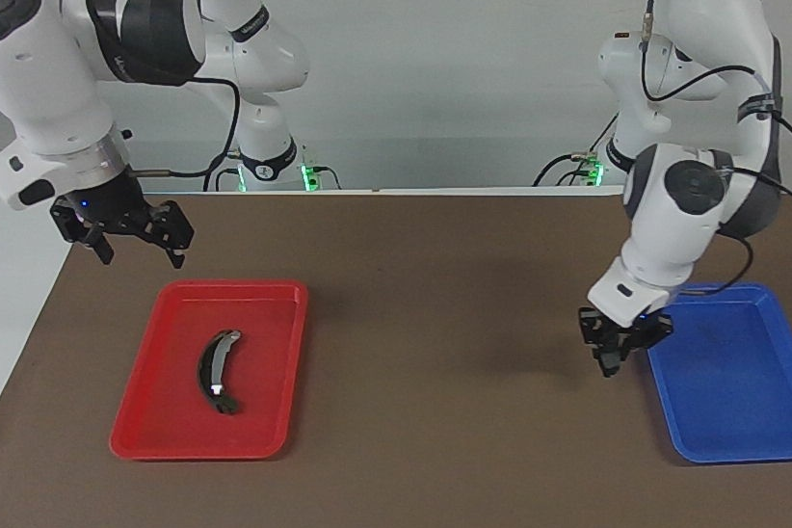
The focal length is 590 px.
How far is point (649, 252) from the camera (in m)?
0.69
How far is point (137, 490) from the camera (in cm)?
87.6
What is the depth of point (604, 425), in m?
0.95
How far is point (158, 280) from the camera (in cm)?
109.5
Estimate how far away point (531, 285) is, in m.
1.11
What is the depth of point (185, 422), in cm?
93.5
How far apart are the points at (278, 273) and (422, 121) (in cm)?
92.5
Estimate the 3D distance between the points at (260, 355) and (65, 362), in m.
0.32
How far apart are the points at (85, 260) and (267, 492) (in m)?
0.61
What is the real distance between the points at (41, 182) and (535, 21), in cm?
135.5
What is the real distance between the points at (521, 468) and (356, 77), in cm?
127.0
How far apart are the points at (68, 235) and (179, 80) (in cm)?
25.9
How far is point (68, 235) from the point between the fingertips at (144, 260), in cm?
8.8
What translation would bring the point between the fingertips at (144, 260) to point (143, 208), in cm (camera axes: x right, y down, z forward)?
4.5, -5.3, -8.8
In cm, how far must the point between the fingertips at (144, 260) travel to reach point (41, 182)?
20.5
